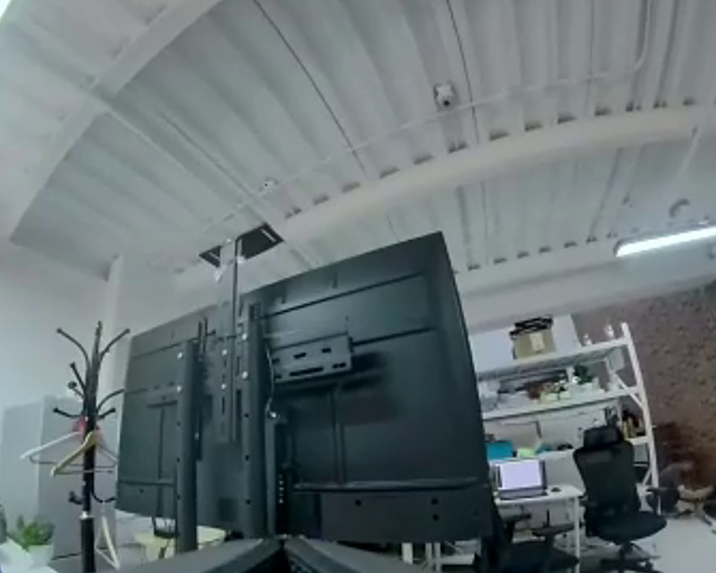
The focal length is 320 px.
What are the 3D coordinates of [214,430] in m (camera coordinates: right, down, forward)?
(-0.336, 0.334, 0.657)

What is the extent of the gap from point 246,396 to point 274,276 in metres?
2.60

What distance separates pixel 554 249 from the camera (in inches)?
125.43

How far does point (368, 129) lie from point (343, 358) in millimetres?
1676

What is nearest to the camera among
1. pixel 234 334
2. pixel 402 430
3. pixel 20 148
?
pixel 402 430

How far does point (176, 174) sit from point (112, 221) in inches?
27.87

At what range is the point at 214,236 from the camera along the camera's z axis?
2491mm

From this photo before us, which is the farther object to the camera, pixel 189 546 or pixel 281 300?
pixel 281 300

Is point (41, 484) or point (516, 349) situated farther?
point (516, 349)

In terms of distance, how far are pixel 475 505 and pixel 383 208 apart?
199.2 cm

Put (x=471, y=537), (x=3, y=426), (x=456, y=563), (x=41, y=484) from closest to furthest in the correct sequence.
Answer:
(x=471, y=537) → (x=41, y=484) → (x=3, y=426) → (x=456, y=563)

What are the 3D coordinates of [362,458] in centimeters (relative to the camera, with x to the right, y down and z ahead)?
(2.1, 35.5, 61.7)

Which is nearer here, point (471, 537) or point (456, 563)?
point (471, 537)

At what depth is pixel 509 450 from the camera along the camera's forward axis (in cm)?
241.6

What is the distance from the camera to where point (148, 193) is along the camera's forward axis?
77.97 inches

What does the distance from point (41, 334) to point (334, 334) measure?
7.851 feet

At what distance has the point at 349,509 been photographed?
543 mm

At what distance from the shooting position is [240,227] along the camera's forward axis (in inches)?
97.74

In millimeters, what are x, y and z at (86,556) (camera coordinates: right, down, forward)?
(-906, 878, 583)

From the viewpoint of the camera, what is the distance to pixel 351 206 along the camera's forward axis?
2.29 m

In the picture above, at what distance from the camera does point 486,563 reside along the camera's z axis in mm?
1403

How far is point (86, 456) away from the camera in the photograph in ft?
2.52

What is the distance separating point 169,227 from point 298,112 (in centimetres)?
132.7
